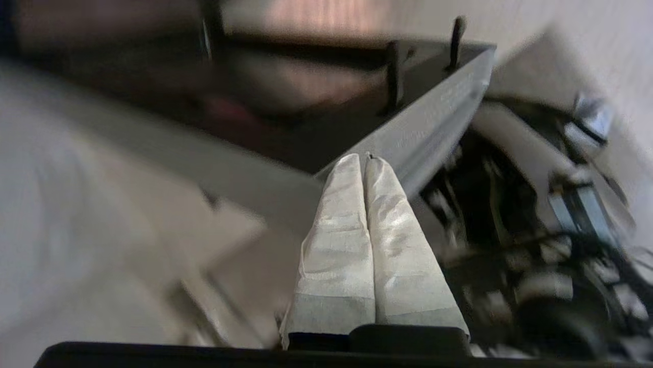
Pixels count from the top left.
| measured depth of pixel (109, 249) | 1051 millimetres |
| measured depth of pixel (549, 112) | 901 millimetres |
| measured depth of pixel (572, 175) | 838 millimetres |
| measured depth of pixel (54, 247) | 983 millimetres |
| measured depth of pixel (16, 179) | 1003 millimetres |
